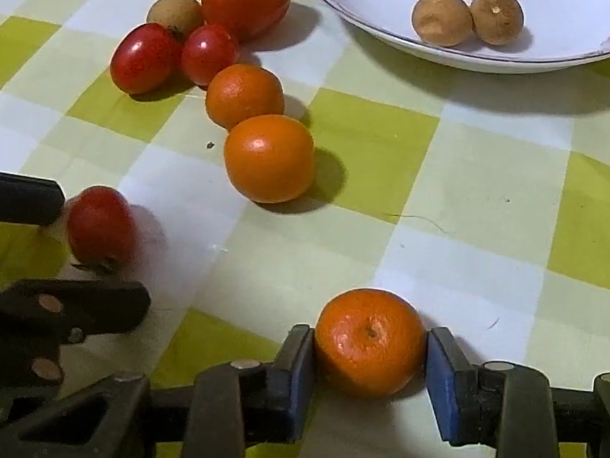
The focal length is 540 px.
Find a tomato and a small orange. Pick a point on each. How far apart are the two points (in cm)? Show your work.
Tomato: pixel (100, 227), depth ≈ 17.3 cm
Small orange: pixel (371, 342), depth ≈ 13.3 cm
Offset across the image ≈ 9.7 cm
Depth offset = 17.3 − 13.3 = 4.0 cm
Total distance = √(offset across the image² + depth offset²) = √(9.7² + 4.0²) = 10.5 cm
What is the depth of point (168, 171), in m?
0.213
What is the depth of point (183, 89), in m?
0.239
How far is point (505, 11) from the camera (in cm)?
22.4
